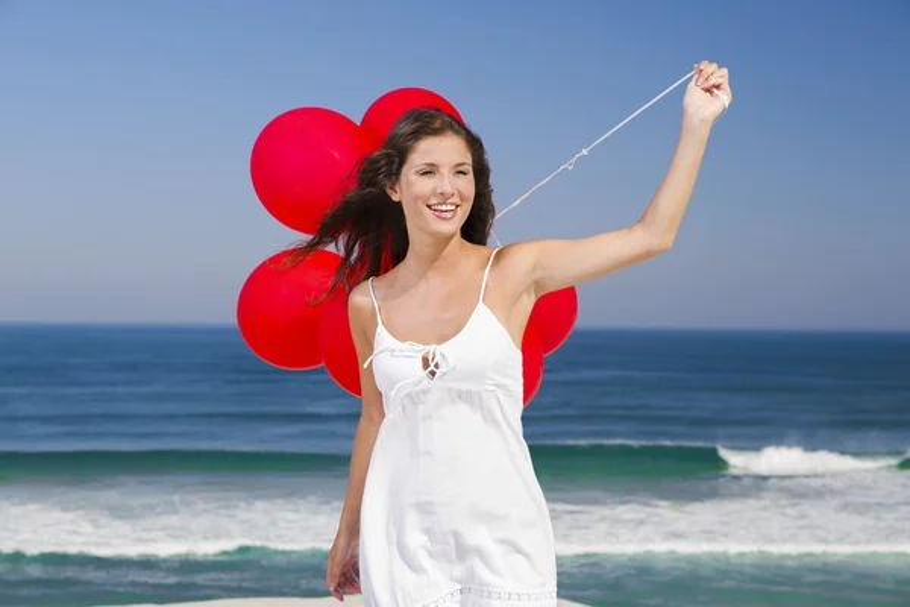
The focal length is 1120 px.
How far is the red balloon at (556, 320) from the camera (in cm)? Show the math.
Edges: (553, 291), (553, 351)
Physical size: about 17.3 cm
Size in the image = 351 - 291 = 60 px
Distance from the camera = focal length * physical size / size in the image = 1120 * 17.3 / 60 = 322.9 cm
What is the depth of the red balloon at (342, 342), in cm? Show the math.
Edges: (338, 288), (357, 396)
Physical size: about 29.5 cm
Size in the image = sqrt((357 - 338)^2 + (396 - 288)^2) = 110 px
Distance from the camera = focal length * physical size / size in the image = 1120 * 29.5 / 110 = 300.4 cm
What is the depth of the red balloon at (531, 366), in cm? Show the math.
Edges: (527, 325), (530, 401)
Physical size: about 20.9 cm
Size in the image = sqrt((530 - 527)^2 + (401 - 325)^2) = 76 px
Distance from the camera = focal length * physical size / size in the image = 1120 * 20.9 / 76 = 308.0 cm
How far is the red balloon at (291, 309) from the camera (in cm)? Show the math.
Edges: (289, 249), (289, 370)
Physical size: about 34.1 cm
Size in the image = 370 - 249 = 121 px
Distance from the camera = focal length * physical size / size in the image = 1120 * 34.1 / 121 = 315.6 cm
